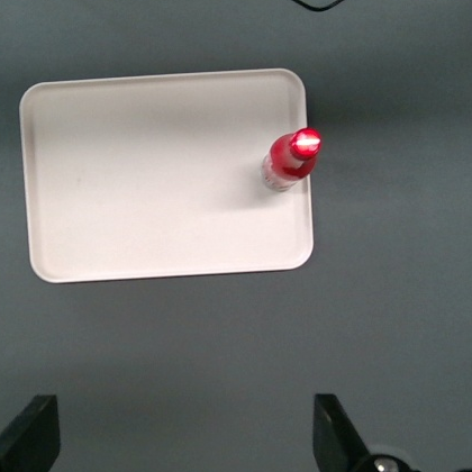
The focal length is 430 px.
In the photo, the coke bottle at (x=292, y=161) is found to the right of the gripper.
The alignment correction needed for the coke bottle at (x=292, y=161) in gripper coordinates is 0.094 meters to the right and 0.110 meters up.
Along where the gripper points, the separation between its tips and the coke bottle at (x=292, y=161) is 0.303 meters.
